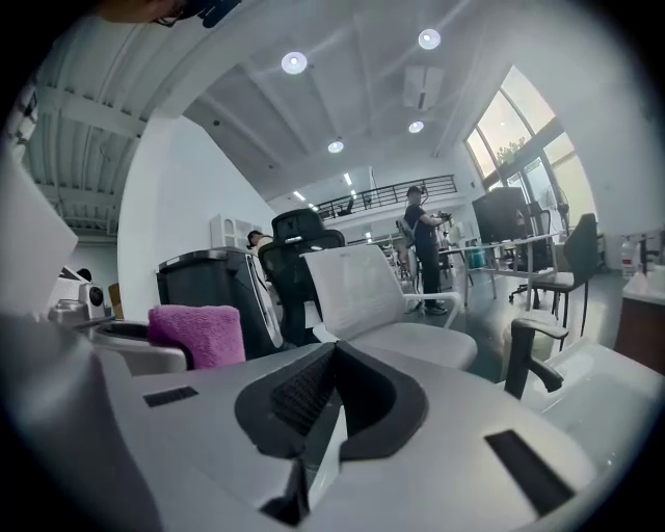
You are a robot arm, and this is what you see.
Between pixel column 475, row 296 and pixel column 434, row 152, the greater distance from the camera belongs to pixel column 434, row 152.
In the real scene, pixel column 475, row 296 and pixel column 318, row 203 are separated by 577 cm, point to point.
As for pixel column 453, row 355 and pixel column 419, row 229, the farther away is pixel column 419, row 229.
Going straight from pixel column 434, row 308 to pixel column 419, row 229 covers 102 cm.
The distance from the camera to pixel column 318, row 203 is 600 cm.
Pixel column 263, row 175 is at a depth of 534 cm.
